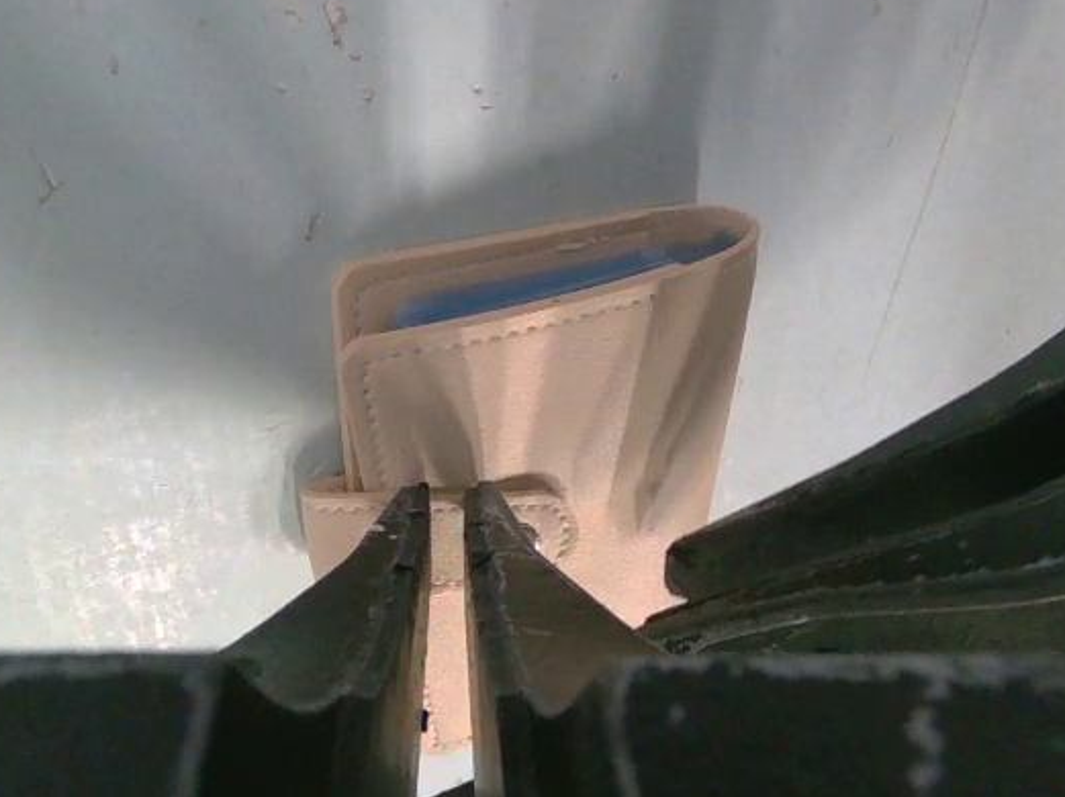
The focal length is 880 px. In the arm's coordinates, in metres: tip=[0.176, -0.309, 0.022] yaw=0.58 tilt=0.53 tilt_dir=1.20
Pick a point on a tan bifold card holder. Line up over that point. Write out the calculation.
Tan bifold card holder: at (557, 397)
Spot straight below the gripper: (406, 456)
Offset right in the image ≈ 0.020 m
Offset up in the image ≈ 0.017 m
Image right, in the arm's axes = (cos(yaw), sin(yaw)) = (cos(0.58), sin(0.58)) = (0.836, 0.548)
Image up, in the arm's axes = (-sin(yaw), cos(yaw)) = (-0.548, 0.836)
Move = offset right × image right + offset up × image up = 0.020 × (0.836, 0.548) + 0.017 × (-0.548, 0.836) = (0.007, 0.025) m
New position = tip + move = (0.176, -0.309) + (0.007, 0.025) = (0.183, -0.284) m
Distance to move = √(0.007² + 0.025²) = 0.026 m
Already lined up (within 0.02 m)? 0.026 ≥ 0.02, so no
